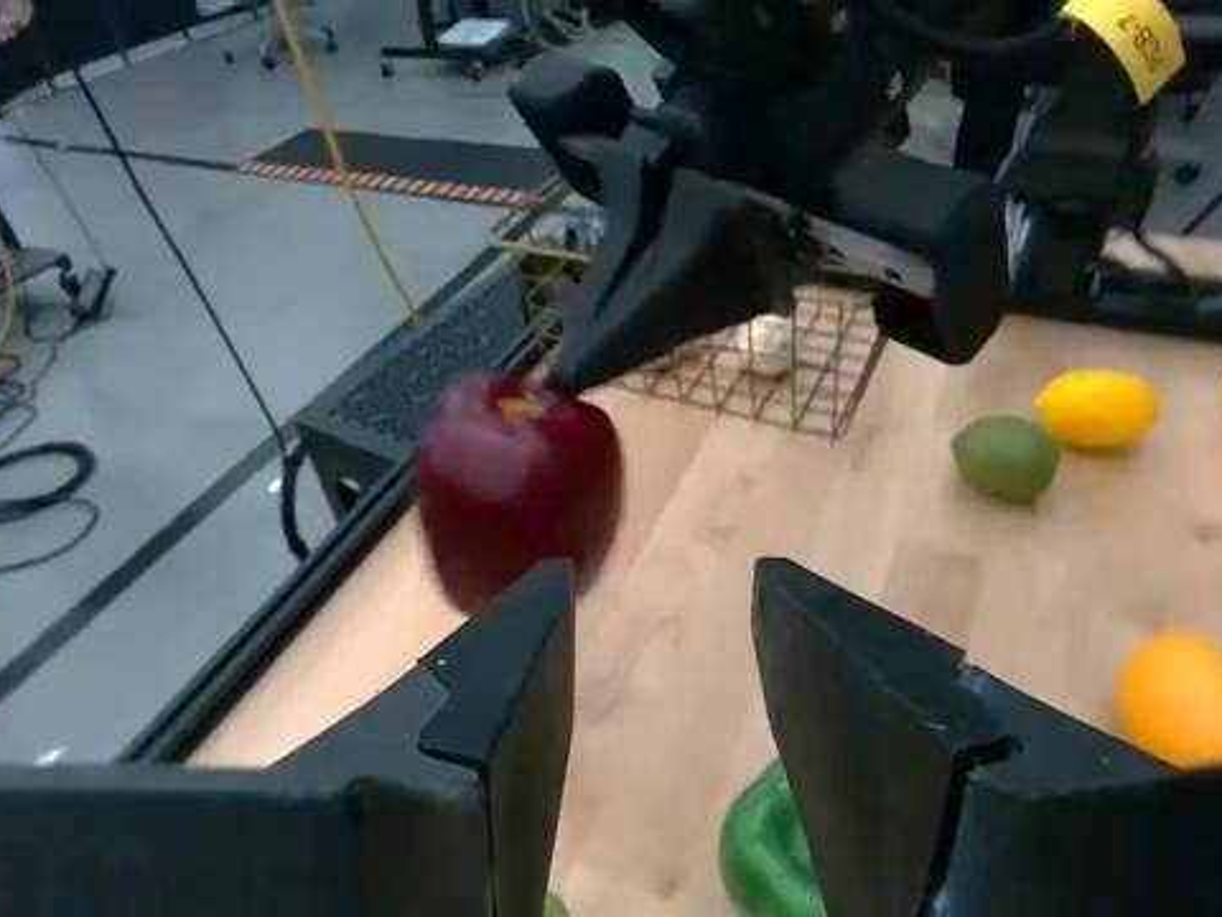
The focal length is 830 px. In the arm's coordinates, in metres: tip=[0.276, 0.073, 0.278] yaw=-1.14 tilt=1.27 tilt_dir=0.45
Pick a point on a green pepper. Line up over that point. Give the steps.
Green pepper: at (767, 869)
Spot straight below the gripper: below the image
Gap right in the image: about 0.038 m
Gap up in the image: about 0.070 m
Image right, in the arm's axes = (cos(yaw), sin(yaw)) = (cos(-1.14), sin(-1.14)) = (0.418, -0.909)
Image up, in the arm's axes = (-sin(yaw), cos(yaw)) = (0.909, 0.418)
Move = gap right * image right + gap up * image up = 0.038 * (0.418, -0.909) + 0.070 * (0.909, 0.418) = (0.080, -0.005) m
Goal = tip + move = (0.276, 0.073) + (0.080, -0.005) = (0.356, 0.068) m
Length of the move = sqrt(0.080^2 + (-0.005)^2) = 0.080 m
Lined up already (within 0.02 m)? 0.080 >= 0.02, so no
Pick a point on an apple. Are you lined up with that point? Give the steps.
Apple: at (518, 475)
Spot straight below the gripper: below the image
Gap right in the image: about -0.036 m
Gap up in the image: about 0.116 m
Image right, in the arm's axes = (cos(yaw), sin(yaw)) = (cos(-1.14), sin(-1.14)) = (0.418, -0.909)
Image up, in the arm's axes = (-sin(yaw), cos(yaw)) = (0.909, 0.418)
Move = gap right * image right + gap up * image up = -0.036 * (0.418, -0.909) + 0.116 * (0.909, 0.418) = (0.090, 0.081) m
Goal = tip + move = (0.276, 0.073) + (0.090, 0.081) = (0.366, 0.154) m
Length of the move = sqrt(0.090^2 + 0.081^2) = 0.121 m
Lined up (within 0.02 m)? 0.121 >= 0.02, so no
